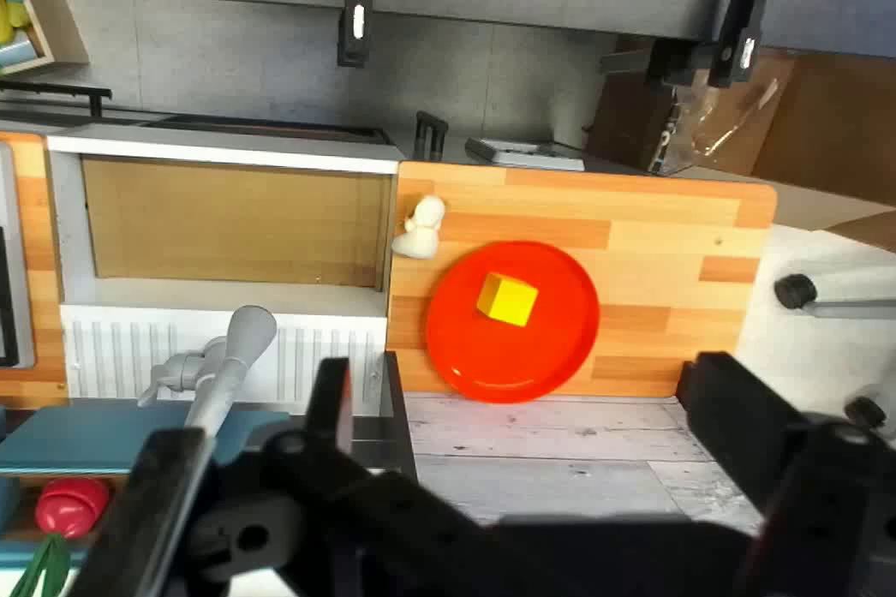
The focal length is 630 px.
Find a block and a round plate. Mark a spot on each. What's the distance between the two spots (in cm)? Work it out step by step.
Block: pixel (507, 301), depth ≈ 65.5 cm
Round plate: pixel (480, 355), depth ≈ 69.8 cm
Offset across the image ≈ 6.4 cm
Depth offset = 69.8 - 65.5 = 4.3 cm
Distance = √(offset across the image² + depth offset²) = √(6.4² + 4.3²) = 7.7 cm
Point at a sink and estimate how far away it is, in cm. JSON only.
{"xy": [237, 222], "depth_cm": 71.0}
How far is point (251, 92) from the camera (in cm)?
112.5
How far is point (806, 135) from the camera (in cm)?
112.9
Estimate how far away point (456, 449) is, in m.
0.64
